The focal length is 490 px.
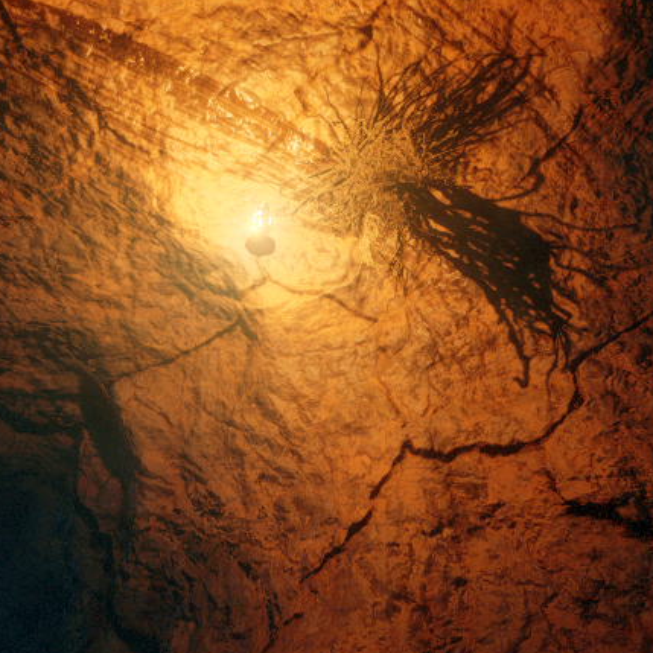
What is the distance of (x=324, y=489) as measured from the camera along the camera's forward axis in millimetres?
4895

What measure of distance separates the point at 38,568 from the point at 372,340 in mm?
5222

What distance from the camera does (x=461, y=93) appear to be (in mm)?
4228

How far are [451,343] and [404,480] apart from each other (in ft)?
4.75

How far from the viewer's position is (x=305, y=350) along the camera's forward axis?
531 centimetres

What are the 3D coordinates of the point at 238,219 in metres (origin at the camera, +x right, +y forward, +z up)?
(-0.89, 4.95, 1.06)

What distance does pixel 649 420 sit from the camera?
3613 mm

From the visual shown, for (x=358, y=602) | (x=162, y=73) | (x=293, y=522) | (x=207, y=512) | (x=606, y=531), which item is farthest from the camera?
(x=207, y=512)

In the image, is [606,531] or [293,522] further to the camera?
[293,522]

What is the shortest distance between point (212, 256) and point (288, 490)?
8.48 ft

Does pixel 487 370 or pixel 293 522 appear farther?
pixel 293 522

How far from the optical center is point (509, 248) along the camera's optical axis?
4641 millimetres

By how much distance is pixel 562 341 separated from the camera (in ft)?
13.9

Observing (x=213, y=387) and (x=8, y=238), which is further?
(x=213, y=387)

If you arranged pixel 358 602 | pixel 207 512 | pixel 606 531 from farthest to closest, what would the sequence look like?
pixel 207 512 > pixel 358 602 > pixel 606 531

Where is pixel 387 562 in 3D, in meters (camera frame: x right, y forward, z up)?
(0.50, 3.89, -1.93)

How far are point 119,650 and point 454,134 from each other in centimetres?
621

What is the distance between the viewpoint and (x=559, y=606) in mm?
3330

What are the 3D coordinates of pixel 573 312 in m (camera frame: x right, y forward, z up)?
(2.19, 4.32, 0.11)

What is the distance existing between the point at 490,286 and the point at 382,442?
5.98 ft

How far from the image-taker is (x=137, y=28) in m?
3.80

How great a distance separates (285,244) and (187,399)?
2.25m

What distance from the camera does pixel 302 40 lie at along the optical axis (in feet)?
13.2
